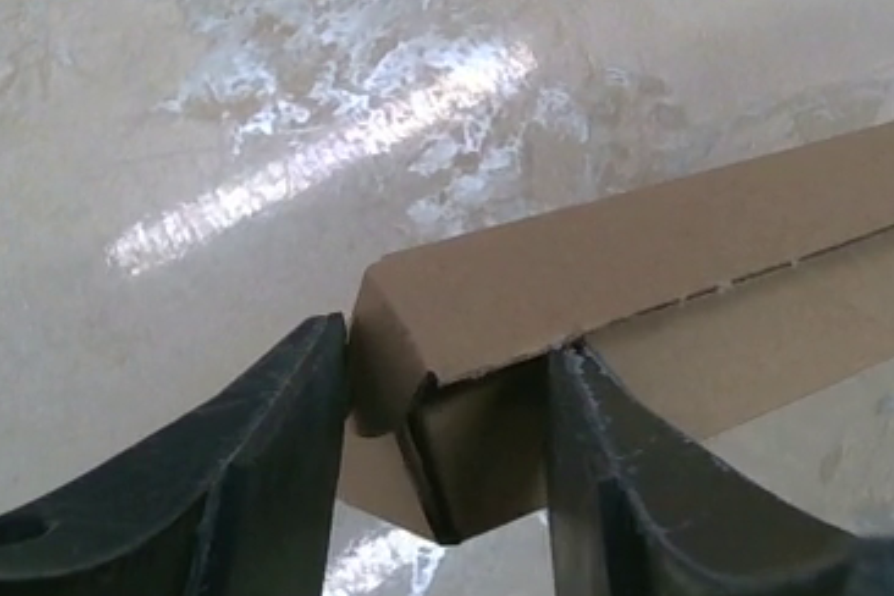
To line the gripper up with the thin cardboard located at column 741, row 287, it needs to move 50mm to the right.
Relative to the camera, the thin cardboard located at column 741, row 287 sits at a depth of 163mm.
